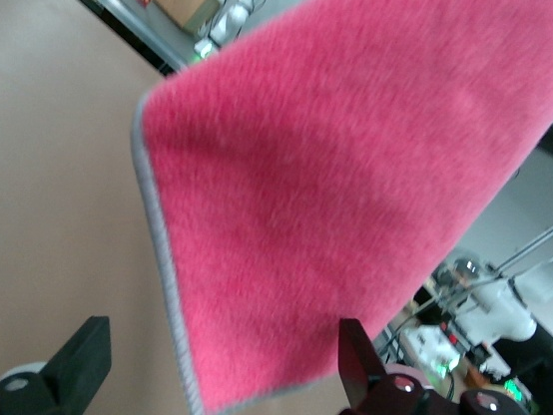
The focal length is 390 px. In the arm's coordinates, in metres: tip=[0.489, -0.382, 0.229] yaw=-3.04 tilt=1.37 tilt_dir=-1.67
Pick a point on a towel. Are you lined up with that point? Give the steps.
Towel: pixel (347, 176)
Spot straight below the gripper: (226, 325)
Offset right in the image ≈ -0.019 m (measured parallel to the ground, though from here the point appears right of the landing spot)
Offset up in the image ≈ -0.007 m (measured parallel to the ground, though from here the point appears above the landing spot)
Image right, in the arm's axes = (cos(yaw), sin(yaw)) = (cos(-3.04), sin(-3.04)) = (-0.995, -0.101)
Image up, in the arm's axes = (-sin(yaw), cos(yaw)) = (0.101, -0.995)
Move = offset right · image right + offset up · image up = -0.019 · (-0.995, -0.101) + (-0.007) · (0.101, -0.995) = (0.018, 0.009) m
Target = tip + move = (0.489, -0.382) + (0.018, 0.009) = (0.507, -0.373) m
Length of the move = √(0.018² + 0.009²) = 0.02012 m
Lined up (within 0.02 m)? 0.02012 ≥ 0.02, so no
